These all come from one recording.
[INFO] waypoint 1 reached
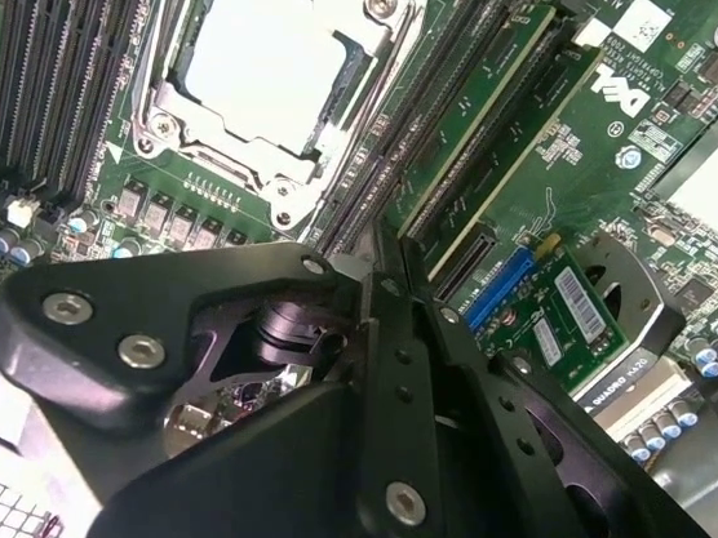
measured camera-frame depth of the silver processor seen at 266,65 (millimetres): 162
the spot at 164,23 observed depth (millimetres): 162
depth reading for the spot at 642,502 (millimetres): 88
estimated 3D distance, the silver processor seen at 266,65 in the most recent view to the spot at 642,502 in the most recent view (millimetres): 151
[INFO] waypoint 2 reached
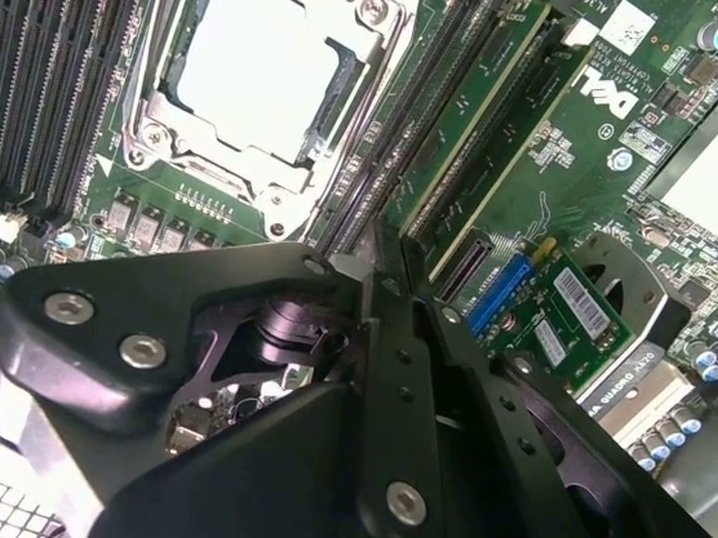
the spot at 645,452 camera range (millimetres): 231
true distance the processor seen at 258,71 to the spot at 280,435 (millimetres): 125
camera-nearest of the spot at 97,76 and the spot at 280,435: spot at 280,435
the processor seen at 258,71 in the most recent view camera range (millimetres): 163
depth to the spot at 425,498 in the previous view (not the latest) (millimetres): 66
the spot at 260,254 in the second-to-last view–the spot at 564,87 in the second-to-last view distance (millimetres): 96
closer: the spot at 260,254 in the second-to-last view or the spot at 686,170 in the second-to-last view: spot at 260,254 in the second-to-last view
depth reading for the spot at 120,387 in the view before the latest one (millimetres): 64
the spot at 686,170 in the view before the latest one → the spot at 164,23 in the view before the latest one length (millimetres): 176
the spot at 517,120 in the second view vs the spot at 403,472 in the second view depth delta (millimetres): 90
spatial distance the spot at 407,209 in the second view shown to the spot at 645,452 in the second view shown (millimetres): 164
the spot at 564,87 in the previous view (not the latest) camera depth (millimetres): 141
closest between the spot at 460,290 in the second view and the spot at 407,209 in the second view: spot at 407,209 in the second view
